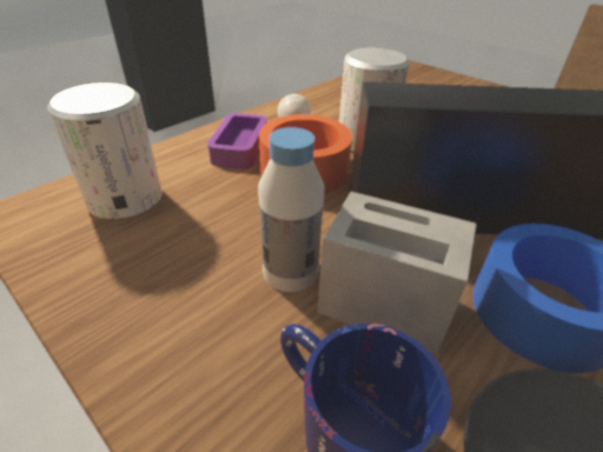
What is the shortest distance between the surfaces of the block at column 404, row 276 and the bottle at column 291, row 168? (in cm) 1.4 cm
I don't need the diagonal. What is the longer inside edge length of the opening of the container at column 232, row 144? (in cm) 8.2 cm
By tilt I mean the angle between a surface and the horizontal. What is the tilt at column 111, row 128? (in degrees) 90 deg
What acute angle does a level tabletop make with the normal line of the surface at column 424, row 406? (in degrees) 2 deg
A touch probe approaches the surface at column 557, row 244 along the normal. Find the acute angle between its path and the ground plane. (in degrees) 0 deg
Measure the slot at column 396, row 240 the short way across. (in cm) 2.1 cm
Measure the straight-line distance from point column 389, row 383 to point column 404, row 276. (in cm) 6.7 cm
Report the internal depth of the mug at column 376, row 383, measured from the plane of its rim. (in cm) 5.3 cm
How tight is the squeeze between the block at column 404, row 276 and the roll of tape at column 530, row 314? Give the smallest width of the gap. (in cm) 2.0 cm
